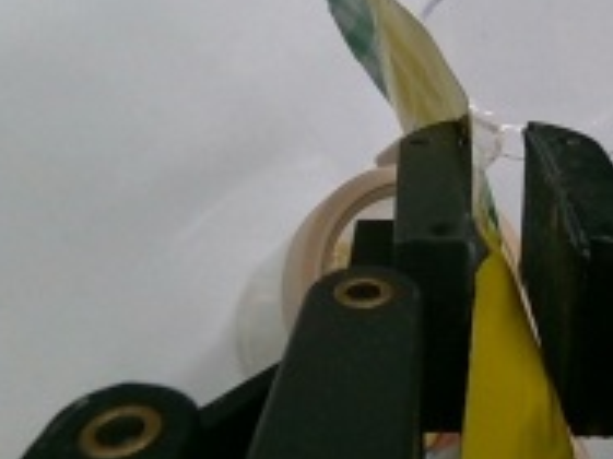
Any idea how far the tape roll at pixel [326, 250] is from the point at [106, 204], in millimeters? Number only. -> 115
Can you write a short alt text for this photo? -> Black gripper jaws around a thin yellow, pale and green piece, with a beige ring-shaped object behind them on a white surface.
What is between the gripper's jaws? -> A thin, flexible piece that looks like a wrapper, with yellow, pale and green parts, is between the jaws.
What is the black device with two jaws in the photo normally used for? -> It is normally used to grasp and move objects.
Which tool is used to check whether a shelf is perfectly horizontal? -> A spirit level
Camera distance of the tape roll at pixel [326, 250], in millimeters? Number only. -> 212
